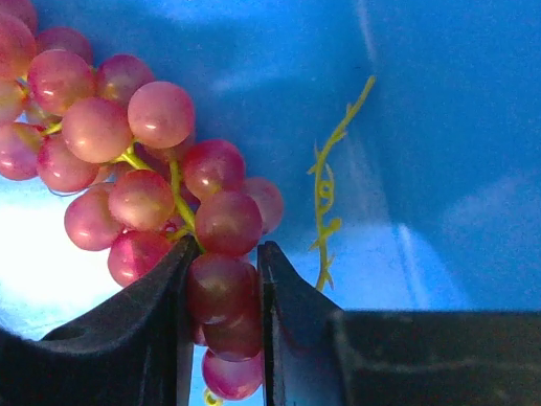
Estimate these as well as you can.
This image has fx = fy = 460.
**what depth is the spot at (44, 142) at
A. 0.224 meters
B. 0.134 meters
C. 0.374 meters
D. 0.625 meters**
B. 0.134 meters

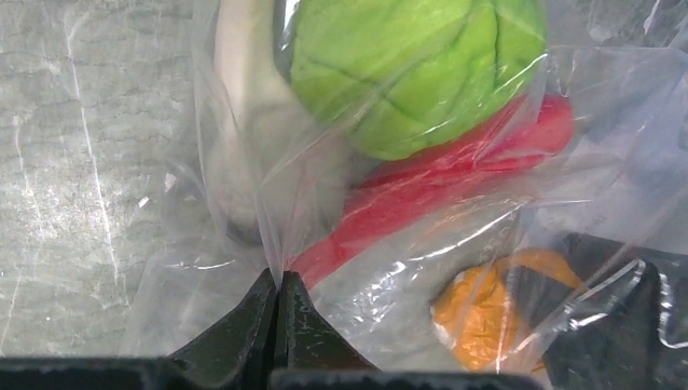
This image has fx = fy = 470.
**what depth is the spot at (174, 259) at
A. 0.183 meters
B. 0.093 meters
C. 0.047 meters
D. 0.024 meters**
A. 0.183 meters

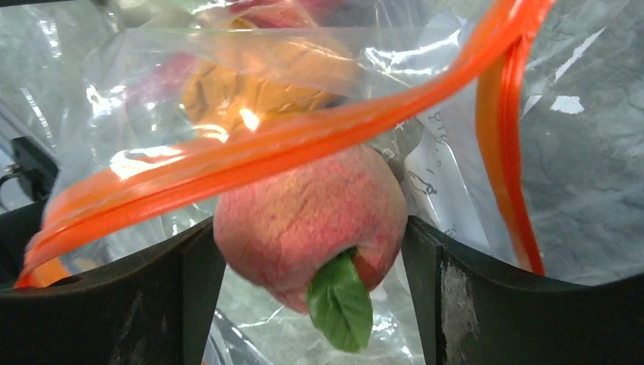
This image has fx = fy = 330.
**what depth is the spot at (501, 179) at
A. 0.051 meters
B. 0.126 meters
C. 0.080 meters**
B. 0.126 meters

